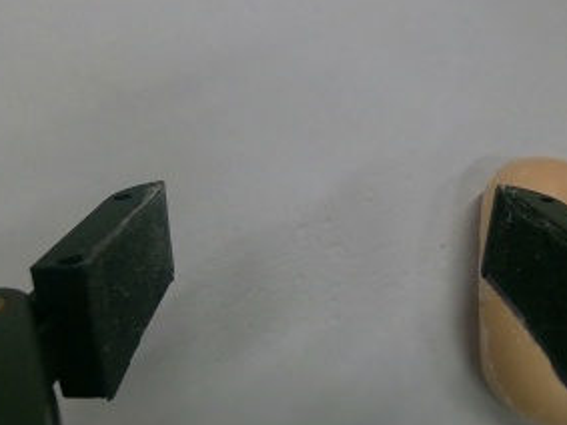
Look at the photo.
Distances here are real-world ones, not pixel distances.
pixel (521, 275) to pixel (37, 65) straight line - 16.9 cm
pixel (37, 65) depth value - 16.0 cm
range to pixel (451, 277) - 15.0 cm
pixel (521, 275) distance to camera - 8.8 cm
distance from camera to pixel (145, 179) - 14.9 cm
